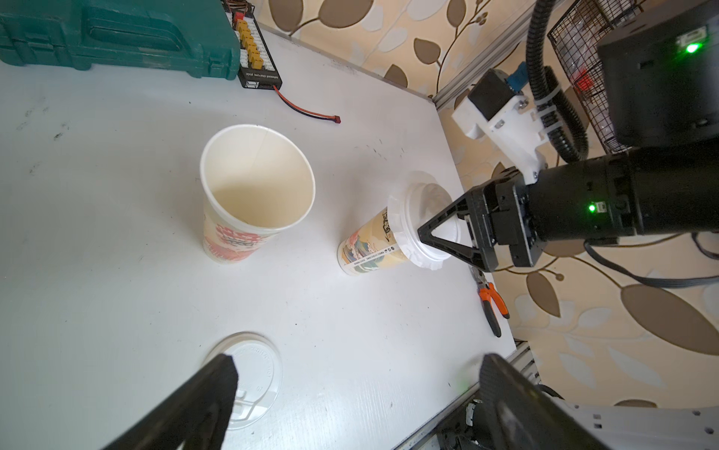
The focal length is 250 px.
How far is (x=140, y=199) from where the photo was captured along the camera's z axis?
0.287 m

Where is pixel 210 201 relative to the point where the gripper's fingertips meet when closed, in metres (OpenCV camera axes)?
(-0.103, -0.065, 0.079)

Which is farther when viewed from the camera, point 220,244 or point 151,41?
point 151,41

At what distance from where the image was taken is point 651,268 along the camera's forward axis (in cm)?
49.9

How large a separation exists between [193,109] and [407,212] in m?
0.329

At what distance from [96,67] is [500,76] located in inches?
17.68

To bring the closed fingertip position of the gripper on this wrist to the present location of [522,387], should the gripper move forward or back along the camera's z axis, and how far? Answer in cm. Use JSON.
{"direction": "back", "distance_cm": 2.1}

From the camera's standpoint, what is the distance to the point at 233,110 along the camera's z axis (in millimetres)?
389

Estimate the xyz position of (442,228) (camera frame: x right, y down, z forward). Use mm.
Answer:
(90, 3, 268)

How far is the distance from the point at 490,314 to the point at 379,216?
440 mm

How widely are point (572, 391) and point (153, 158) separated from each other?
936mm

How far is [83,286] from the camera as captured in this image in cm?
24.0

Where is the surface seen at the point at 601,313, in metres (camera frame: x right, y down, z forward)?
(0.543, 0.184, 0.558)

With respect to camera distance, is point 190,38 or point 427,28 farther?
point 427,28

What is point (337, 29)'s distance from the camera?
21.87 inches

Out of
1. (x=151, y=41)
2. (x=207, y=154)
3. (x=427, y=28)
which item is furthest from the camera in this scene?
(x=427, y=28)

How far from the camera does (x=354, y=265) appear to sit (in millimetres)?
377

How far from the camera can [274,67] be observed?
441 mm

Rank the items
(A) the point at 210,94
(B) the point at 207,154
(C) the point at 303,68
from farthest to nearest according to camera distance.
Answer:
1. (C) the point at 303,68
2. (A) the point at 210,94
3. (B) the point at 207,154

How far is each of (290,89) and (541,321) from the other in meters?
0.784

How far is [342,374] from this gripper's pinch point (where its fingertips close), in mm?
301

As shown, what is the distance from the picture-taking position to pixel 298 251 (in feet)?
1.237

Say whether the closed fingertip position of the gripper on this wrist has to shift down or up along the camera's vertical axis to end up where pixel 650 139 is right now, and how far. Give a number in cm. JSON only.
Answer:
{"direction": "up", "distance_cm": 9.4}

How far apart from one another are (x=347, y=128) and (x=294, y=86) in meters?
0.125

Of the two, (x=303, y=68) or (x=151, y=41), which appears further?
(x=303, y=68)

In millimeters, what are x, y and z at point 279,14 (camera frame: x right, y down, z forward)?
(-157, -392, 499)

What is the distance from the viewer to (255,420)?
0.281 metres
